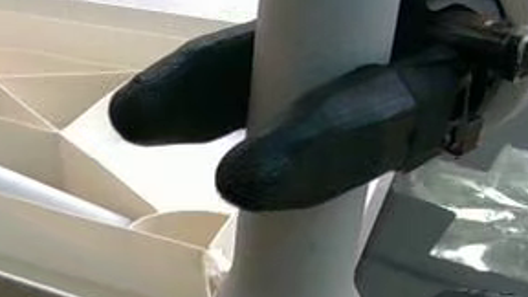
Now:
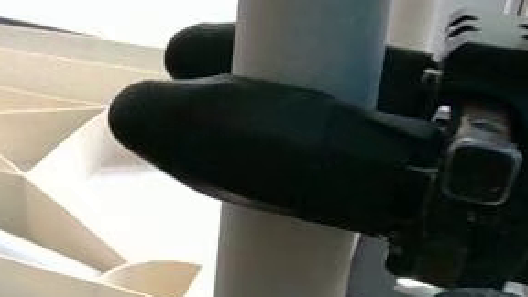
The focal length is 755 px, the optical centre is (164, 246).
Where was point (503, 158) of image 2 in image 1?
moved
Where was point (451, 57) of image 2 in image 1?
moved
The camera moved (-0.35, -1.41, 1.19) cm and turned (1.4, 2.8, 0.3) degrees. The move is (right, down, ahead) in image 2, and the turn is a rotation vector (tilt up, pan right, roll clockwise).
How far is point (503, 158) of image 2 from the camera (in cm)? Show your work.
Match in image 1: it moved, so can't triangulate
Estimated depth ≈ 14.2 cm
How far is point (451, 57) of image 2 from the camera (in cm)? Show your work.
Match in image 1: it moved, so can't triangulate
Estimated depth ≈ 17.2 cm
